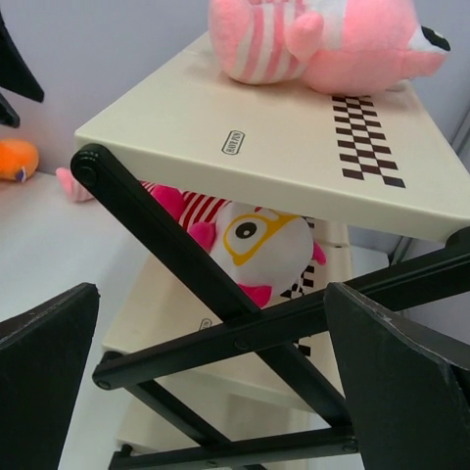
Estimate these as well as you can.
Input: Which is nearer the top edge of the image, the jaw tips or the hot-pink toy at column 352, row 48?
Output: the hot-pink toy at column 352, row 48
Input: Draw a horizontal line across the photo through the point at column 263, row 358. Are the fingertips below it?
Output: no
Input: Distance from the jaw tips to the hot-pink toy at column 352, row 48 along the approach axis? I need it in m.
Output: 0.212 meters
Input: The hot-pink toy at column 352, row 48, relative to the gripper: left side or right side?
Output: right
